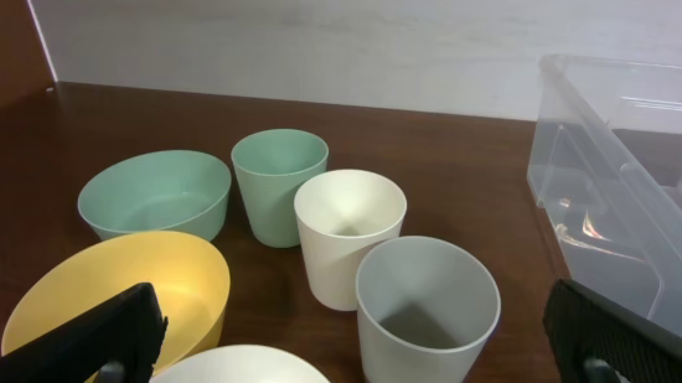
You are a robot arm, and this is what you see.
distance from fingertips to the container at column 642, row 171 (meters)? Number only.
Answer: 0.198
I need to line up with the green cup at column 278, row 158. How far sideways (meters)? Number only. Use signs: + is right.
Answer: -0.074
After going 0.1m forward, am I still short of the green cup at column 278, row 158?
Answer: Yep
